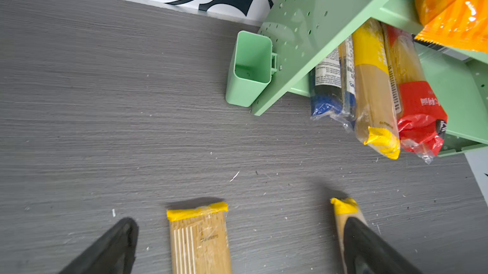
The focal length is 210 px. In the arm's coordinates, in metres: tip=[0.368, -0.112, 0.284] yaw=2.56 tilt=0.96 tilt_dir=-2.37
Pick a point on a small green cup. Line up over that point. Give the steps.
Small green cup: pixel (253, 59)
Going straight down, the gripper lands at: (183, 225)
Error right in the image ≈ 0.104 m
Error up in the image ≈ 0.273 m
Image right, in the arm's axes = (cos(yaw), sin(yaw)) = (cos(2.56), sin(2.56)) = (-0.836, 0.549)
Image up, in the arm's axes = (-sin(yaw), cos(yaw)) = (-0.549, -0.836)
Move = error right × image right + error up × image up = 0.104 × (-0.836, 0.549) + 0.273 × (-0.549, -0.836) = (-0.237, -0.171) m
New position = tip + move = (0.368, -0.112) + (-0.237, -0.171) = (0.131, -0.283) m
Distance to move = √((-0.237)² + (-0.171)²) = 0.292 m
Lined up to begin with (within 0.02 m)? 0.292 ≥ 0.02, so no
